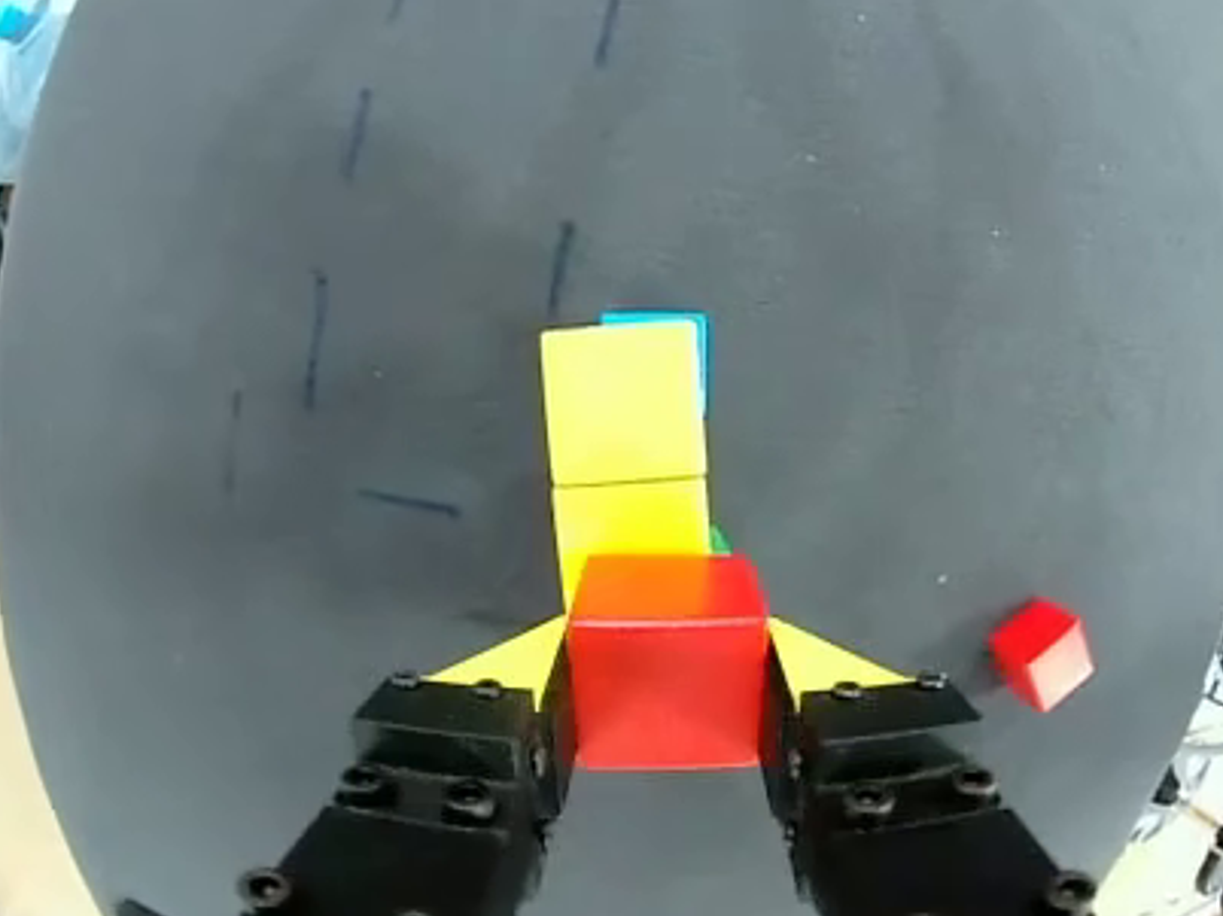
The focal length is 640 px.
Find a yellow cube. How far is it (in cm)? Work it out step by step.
Pixel: (619, 384)
Endpoints: (618, 327), (628, 482)
Size in pixels = √((628 - 618)² + (482 - 327)²) = 155 px
True size ≈ 3.0 cm
Depth = focal length × true size / size in pixels = 640 × 3.0 / 155 = 12.4 cm
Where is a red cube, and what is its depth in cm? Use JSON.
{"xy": [1038, 652], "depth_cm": 19.7}
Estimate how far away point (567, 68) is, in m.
0.206
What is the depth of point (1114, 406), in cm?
22.6
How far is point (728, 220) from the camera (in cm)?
21.2
